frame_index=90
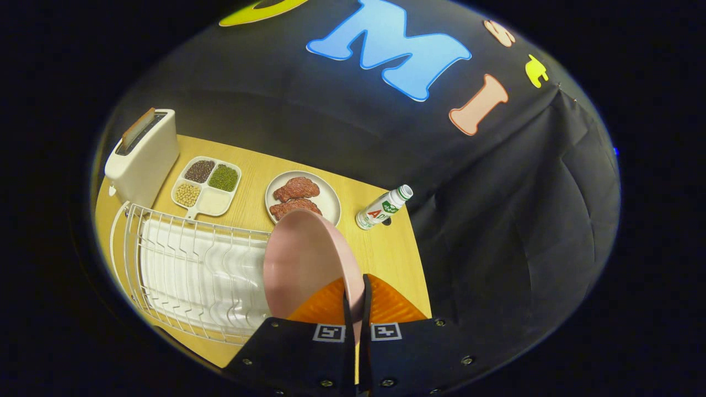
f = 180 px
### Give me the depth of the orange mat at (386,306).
3.5 in.

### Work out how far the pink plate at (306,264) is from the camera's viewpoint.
8.1 in.

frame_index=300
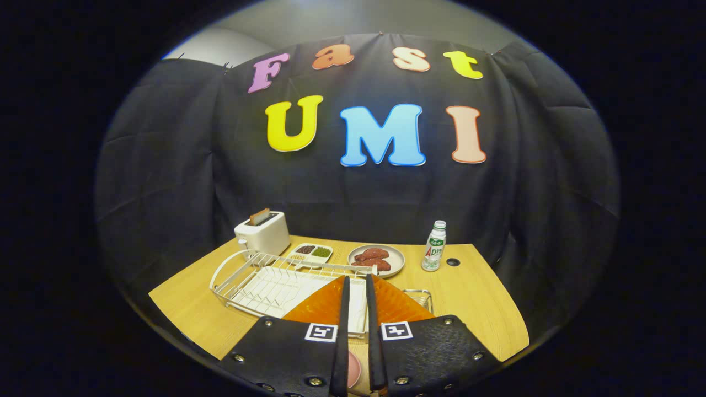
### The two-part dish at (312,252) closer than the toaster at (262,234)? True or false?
False.

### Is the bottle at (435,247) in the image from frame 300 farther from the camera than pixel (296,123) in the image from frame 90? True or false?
True.

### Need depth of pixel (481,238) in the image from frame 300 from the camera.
29.0 in.

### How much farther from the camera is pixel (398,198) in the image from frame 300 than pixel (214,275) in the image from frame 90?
20.3 in.

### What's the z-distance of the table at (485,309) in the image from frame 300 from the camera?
12.4 in.

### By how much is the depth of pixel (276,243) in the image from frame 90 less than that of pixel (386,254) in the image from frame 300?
17.3 in.

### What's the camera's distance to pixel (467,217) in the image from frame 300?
28.4 in.

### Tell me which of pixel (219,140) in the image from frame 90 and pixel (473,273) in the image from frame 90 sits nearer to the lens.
Pixel (219,140) in the image from frame 90.

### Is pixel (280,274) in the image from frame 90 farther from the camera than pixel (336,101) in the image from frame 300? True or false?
False.

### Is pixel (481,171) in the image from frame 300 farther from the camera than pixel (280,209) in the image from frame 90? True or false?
True.

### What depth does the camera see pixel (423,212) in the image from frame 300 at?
29.5 in.

